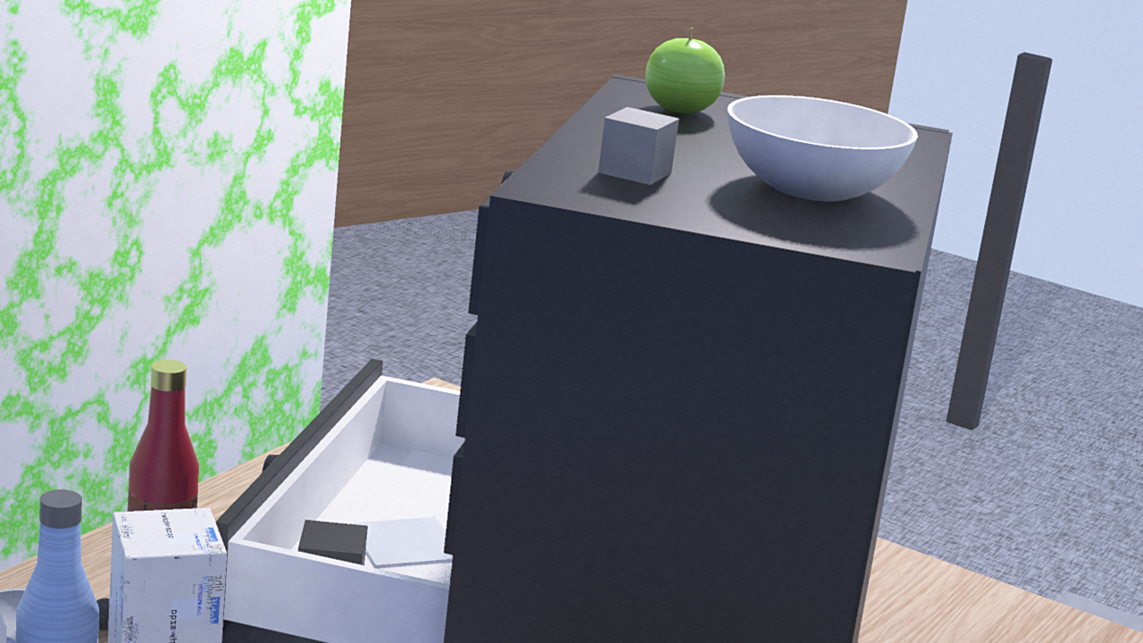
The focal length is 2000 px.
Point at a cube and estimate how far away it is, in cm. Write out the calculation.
Position in the image: (638, 146)
Edge pixels: (602, 141), (674, 150)
Apparent span = sqrt((674 - 602)^2 + (150 - 141)^2) = 73 px
Physical span ≈ 5.4 cm
Distance = focal length * physical span / apparent span = 2000 * 5.4 / 73 = 147.9 cm
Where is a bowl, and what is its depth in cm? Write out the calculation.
Position in the image: (813, 161)
Edge pixels: (732, 137), (904, 162)
Apparent span = sqrt((904 - 732)^2 + (162 - 137)^2) = 174 px
Physical span ≈ 12.5 cm
Distance = focal length * physical span / apparent span = 2000 * 12.5 / 174 = 143.7 cm
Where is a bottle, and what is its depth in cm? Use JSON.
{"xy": [58, 579], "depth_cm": 146.5}
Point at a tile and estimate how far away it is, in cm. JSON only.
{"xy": [405, 542], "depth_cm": 171.2}
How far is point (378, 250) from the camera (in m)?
5.497
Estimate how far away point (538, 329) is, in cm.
140.7
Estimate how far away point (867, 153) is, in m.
1.417
